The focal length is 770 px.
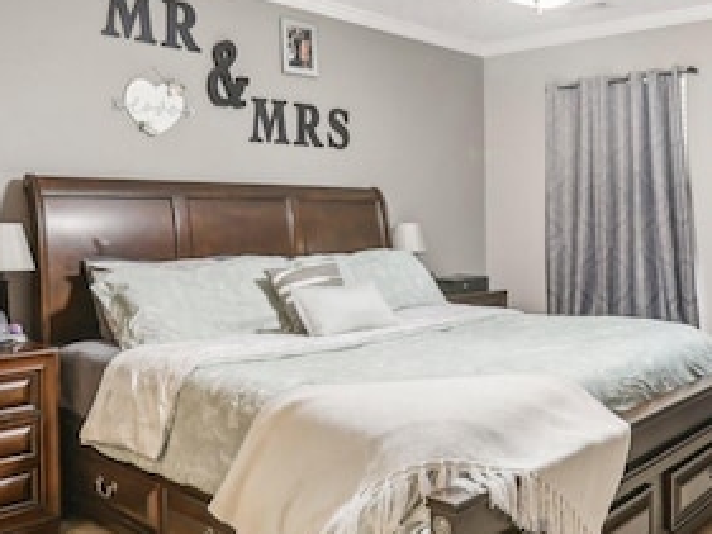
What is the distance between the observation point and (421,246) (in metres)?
5.03

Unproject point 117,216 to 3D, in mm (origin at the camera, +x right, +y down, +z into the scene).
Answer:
(-1103, -252, 3850)

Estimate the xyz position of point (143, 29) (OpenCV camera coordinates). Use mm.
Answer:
(-1042, -1203, 3986)

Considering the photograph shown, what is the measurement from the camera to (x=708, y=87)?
4565mm

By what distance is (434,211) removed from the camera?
547 cm

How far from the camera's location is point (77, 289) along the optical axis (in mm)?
3703

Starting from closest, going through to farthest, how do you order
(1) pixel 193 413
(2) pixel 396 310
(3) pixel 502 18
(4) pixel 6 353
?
(1) pixel 193 413
(4) pixel 6 353
(2) pixel 396 310
(3) pixel 502 18

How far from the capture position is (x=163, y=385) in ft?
9.23

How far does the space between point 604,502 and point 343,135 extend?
10.6 feet

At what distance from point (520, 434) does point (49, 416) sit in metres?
2.00

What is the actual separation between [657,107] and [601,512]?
333 cm

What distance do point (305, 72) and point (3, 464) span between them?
2636mm

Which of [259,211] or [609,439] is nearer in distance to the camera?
[609,439]

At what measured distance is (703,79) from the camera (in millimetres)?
4588

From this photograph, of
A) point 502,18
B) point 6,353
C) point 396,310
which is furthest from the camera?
point 502,18

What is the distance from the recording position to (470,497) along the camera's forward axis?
1843 mm

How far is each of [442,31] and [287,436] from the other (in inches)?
152

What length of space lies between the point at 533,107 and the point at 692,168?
1318 millimetres

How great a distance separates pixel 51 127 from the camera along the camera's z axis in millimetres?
3751

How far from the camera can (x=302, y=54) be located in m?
4.65

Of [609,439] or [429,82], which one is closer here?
[609,439]

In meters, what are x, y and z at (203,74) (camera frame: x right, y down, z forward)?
(-0.79, -1.04, 4.24)

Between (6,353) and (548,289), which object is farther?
(548,289)
